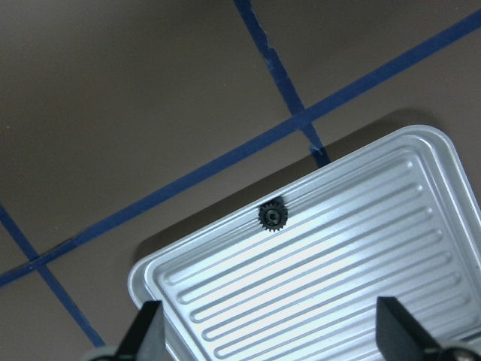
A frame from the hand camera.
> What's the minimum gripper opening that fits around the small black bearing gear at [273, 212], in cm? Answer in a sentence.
Side to side, the width of the small black bearing gear at [273, 212] is about 2.0 centimetres.
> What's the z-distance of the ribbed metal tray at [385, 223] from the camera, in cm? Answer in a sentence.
Measured from the camera, the ribbed metal tray at [385, 223] is 25.9 centimetres away.
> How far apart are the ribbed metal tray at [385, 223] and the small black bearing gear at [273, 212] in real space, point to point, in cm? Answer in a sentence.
distance from the ribbed metal tray at [385, 223] to the small black bearing gear at [273, 212] is roughly 8.4 centimetres
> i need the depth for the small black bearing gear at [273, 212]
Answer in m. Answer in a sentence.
In camera coordinates, the small black bearing gear at [273, 212] has a depth of 0.252 metres.
